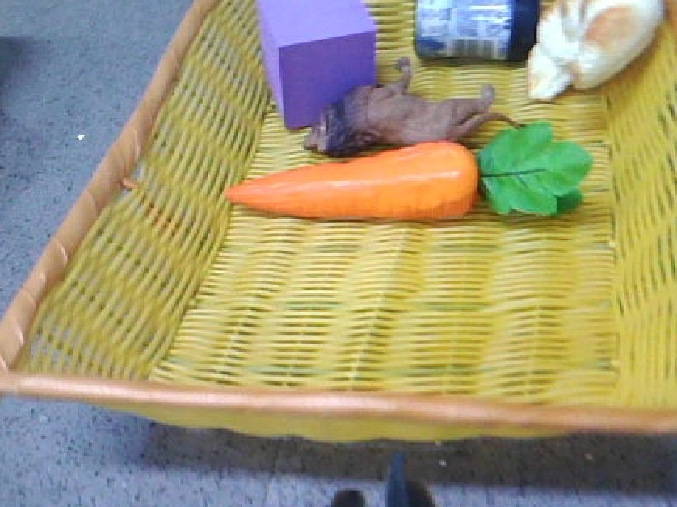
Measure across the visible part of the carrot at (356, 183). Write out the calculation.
Real span ≈ 13.8 cm
Opposite edges: (228, 190), (478, 177)
Apparent span = sqrt((478 - 228)^2 + (190 - 177)^2) = 250 px
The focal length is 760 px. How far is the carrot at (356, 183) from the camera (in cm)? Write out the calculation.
Depth = focal length * real span / apparent span = 760 * 13.8 / 250 = 42.0 cm
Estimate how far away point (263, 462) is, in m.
0.345
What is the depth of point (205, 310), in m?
0.390
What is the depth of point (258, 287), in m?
0.399
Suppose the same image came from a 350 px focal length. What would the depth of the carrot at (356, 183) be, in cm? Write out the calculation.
Depth = focal length * real span / apparent span = 350 * 13.8 / 250 = 19.3 cm
